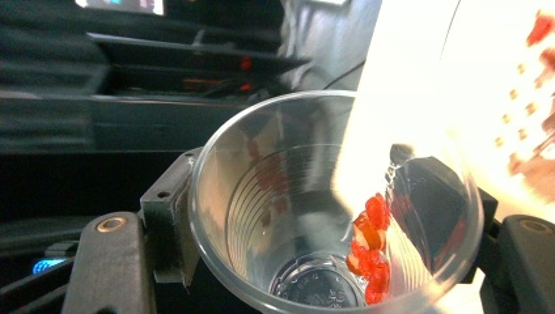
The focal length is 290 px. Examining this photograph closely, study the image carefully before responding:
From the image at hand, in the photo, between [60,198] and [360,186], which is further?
[60,198]

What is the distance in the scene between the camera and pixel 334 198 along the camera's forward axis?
155 millimetres

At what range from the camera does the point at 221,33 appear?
1.854 meters

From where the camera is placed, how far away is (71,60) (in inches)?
61.84

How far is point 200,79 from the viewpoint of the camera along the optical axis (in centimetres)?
181.8

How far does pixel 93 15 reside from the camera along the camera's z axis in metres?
1.540

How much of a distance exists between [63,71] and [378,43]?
5.986 feet

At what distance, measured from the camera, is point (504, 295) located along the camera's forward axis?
67 mm

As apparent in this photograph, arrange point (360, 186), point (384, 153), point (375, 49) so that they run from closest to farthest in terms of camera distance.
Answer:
point (384, 153) < point (360, 186) < point (375, 49)

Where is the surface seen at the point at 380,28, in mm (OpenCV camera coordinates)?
(133, -168, 368)

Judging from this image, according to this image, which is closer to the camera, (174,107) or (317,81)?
(174,107)

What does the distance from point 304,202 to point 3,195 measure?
5.049 ft

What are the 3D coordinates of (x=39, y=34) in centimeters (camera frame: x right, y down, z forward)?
(-125.5, -64.9, 148.9)

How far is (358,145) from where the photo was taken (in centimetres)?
12.8

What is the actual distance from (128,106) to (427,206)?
1293 millimetres

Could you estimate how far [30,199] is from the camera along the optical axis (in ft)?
3.956

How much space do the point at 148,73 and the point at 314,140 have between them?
182.5 cm
